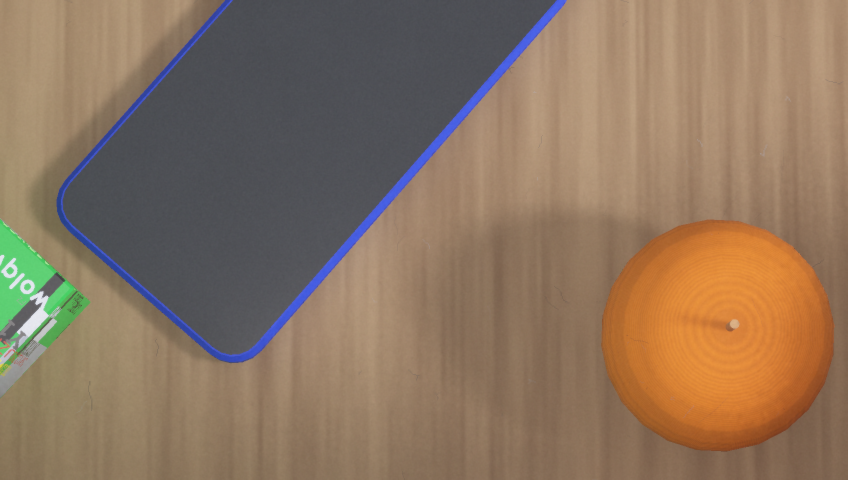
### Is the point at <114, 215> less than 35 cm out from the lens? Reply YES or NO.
NO

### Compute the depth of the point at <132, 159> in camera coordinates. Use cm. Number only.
81.8

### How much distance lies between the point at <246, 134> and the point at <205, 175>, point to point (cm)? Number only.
1.7

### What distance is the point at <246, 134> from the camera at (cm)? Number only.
81.9

